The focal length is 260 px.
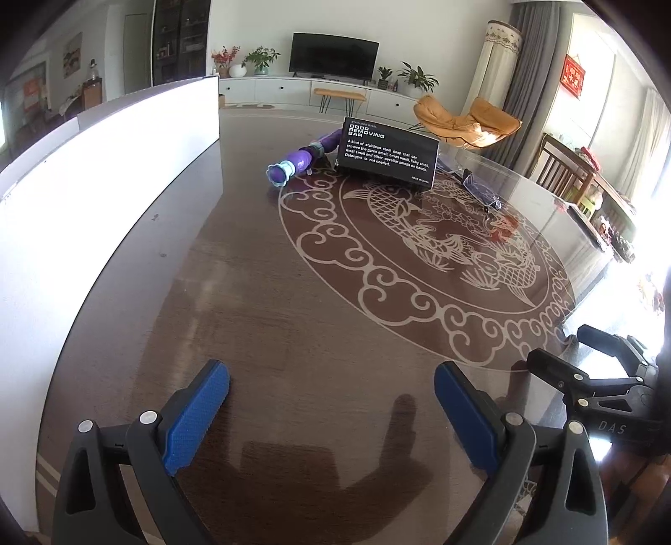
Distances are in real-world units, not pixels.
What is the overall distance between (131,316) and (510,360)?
0.25 meters

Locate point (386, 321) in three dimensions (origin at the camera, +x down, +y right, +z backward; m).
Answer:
(0.018, 0.034, -0.151)

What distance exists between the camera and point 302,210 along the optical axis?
20.9 cm

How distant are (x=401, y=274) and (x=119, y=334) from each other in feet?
0.63

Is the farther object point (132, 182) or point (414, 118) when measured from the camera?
point (414, 118)

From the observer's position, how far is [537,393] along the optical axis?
128 mm

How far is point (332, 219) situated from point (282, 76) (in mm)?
2835

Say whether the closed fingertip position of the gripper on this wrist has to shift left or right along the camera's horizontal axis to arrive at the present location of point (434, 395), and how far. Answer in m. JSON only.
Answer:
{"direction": "right", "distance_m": 0.058}

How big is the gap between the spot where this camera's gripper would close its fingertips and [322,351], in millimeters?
5

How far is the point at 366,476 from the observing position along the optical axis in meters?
0.10

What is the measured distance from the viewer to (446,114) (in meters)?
1.63

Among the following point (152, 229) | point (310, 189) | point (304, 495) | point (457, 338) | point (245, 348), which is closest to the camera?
point (304, 495)

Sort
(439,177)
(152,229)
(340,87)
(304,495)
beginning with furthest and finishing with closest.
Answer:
(340,87), (439,177), (152,229), (304,495)

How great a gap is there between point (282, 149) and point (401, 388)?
0.30 metres

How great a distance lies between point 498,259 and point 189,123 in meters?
0.36

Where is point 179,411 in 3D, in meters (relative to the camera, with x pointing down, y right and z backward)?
(0.041, -0.051, -0.070)

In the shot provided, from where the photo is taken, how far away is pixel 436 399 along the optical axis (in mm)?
123

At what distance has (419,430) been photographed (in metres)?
0.11

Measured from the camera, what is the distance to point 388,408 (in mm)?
118

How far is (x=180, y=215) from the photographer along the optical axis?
0.617ft

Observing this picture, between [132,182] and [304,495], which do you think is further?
[132,182]

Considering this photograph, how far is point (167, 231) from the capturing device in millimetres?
174

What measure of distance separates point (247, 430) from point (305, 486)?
0.123 feet

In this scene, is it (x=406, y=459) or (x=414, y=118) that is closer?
(x=406, y=459)

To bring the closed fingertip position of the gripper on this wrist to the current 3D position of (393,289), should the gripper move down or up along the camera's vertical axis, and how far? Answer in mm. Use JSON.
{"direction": "up", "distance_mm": 36}

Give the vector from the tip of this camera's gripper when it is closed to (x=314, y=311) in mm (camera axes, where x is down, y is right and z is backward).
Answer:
(-23, -8, -18)

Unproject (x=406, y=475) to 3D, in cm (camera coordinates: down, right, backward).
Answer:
(8.8, 3.7, -9.6)
